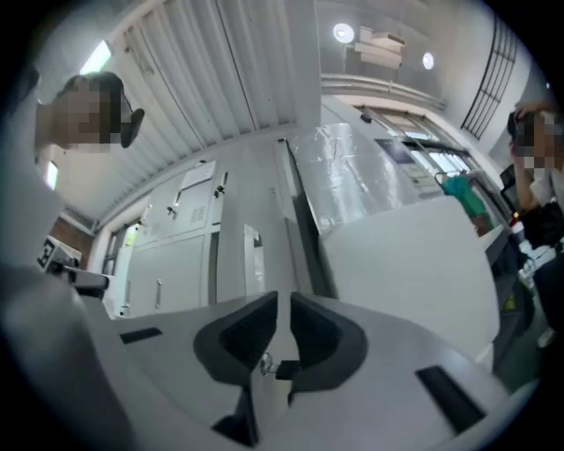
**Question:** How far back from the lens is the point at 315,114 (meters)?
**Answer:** ~1.13 m.

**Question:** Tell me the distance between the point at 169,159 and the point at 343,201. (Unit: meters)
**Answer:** ~2.26 m.

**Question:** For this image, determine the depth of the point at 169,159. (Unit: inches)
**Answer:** ~56 in.

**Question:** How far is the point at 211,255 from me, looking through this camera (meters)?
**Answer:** ~0.39 m.

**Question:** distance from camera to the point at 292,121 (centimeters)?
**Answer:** ~138 cm.

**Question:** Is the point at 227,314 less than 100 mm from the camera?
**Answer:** Yes.

